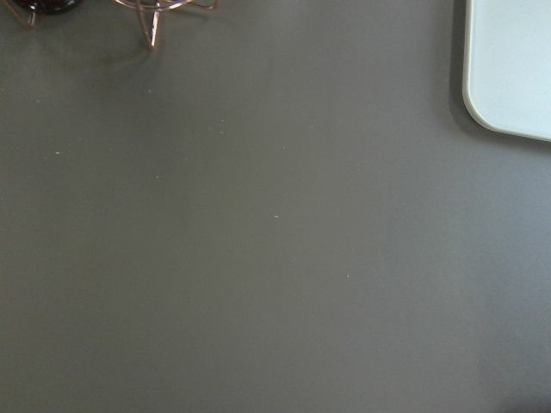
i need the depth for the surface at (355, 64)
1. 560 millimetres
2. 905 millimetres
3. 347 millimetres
3
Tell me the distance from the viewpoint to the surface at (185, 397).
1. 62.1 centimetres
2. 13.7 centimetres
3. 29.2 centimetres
3
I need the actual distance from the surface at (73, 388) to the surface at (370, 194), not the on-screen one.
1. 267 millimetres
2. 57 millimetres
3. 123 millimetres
1
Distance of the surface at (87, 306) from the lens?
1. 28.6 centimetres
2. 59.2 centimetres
1
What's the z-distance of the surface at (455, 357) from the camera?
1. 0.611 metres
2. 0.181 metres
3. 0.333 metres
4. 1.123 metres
3
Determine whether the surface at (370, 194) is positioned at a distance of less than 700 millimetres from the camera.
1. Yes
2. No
1
